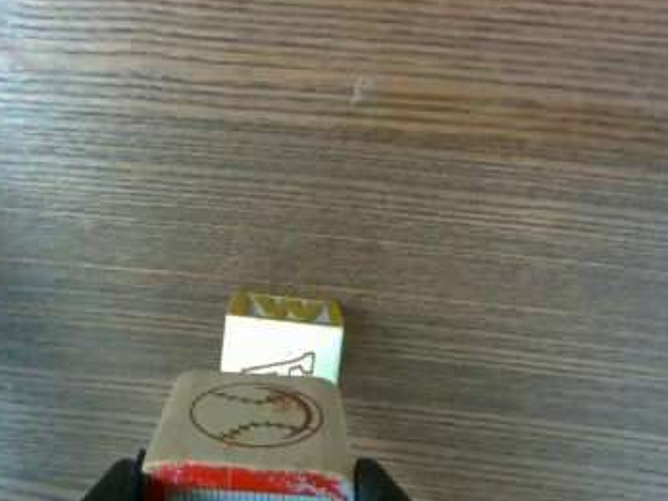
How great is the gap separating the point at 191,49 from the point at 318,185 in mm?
53

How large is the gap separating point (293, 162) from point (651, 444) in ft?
0.445

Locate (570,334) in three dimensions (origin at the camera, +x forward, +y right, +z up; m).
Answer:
(0.192, 0.068, -0.025)

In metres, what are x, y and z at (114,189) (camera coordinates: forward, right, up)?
(0.178, -0.065, 0.018)

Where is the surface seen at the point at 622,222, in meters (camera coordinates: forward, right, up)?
(0.188, 0.080, 0.008)

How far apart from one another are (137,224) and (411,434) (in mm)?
104

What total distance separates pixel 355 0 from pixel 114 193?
0.286ft

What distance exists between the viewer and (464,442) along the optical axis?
7.70 inches

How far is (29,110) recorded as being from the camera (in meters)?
0.173

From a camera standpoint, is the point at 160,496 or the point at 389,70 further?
the point at 389,70

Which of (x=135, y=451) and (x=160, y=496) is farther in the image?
(x=135, y=451)

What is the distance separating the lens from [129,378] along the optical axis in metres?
0.187

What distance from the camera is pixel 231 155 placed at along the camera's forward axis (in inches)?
7.02

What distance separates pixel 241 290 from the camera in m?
0.184

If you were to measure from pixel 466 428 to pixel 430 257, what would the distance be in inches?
2.13

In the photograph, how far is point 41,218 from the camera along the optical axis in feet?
0.583

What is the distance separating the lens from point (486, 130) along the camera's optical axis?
0.181 m

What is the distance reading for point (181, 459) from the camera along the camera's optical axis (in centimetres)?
8.2

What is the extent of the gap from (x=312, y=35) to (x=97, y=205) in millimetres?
79

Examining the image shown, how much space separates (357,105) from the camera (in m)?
0.178

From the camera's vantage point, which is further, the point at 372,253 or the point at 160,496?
the point at 372,253
